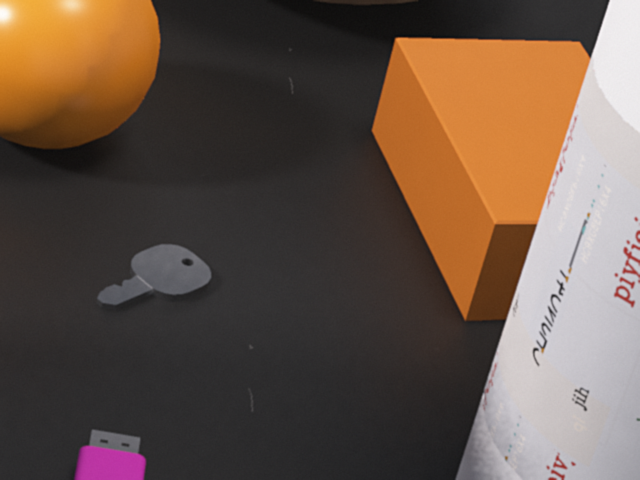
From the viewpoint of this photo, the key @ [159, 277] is 69.1 centimetres away.
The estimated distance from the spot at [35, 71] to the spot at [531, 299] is 20.2 centimetres.
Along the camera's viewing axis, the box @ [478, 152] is 71.5 centimetres out.
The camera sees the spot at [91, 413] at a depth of 63.8 centimetres.
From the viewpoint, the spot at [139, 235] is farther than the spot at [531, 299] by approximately 13.4 centimetres.
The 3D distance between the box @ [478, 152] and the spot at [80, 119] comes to 13.1 centimetres.
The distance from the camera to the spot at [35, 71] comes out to 69.7 centimetres.
